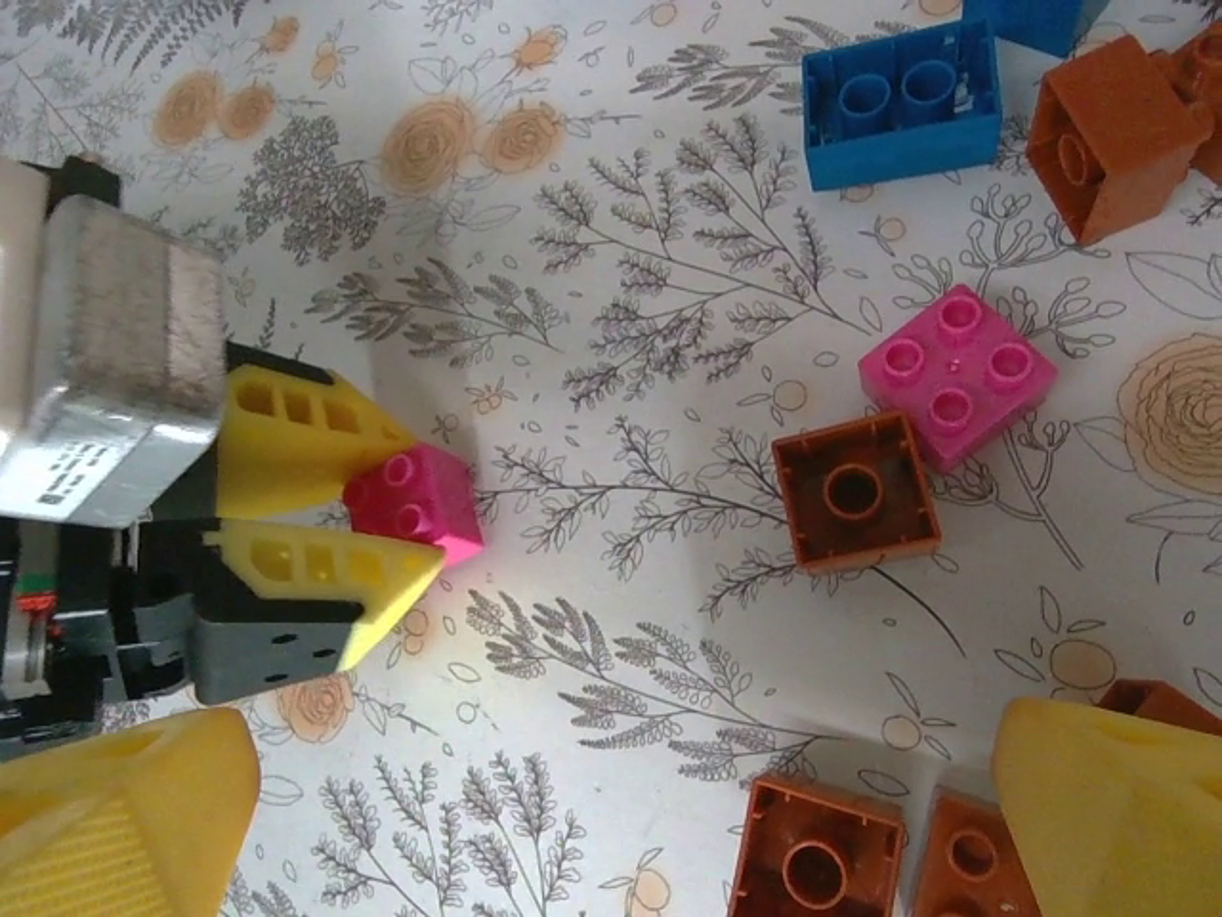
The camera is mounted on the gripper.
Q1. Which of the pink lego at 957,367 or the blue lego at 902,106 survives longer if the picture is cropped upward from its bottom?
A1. the blue lego

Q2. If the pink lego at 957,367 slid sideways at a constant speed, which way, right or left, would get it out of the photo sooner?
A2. right

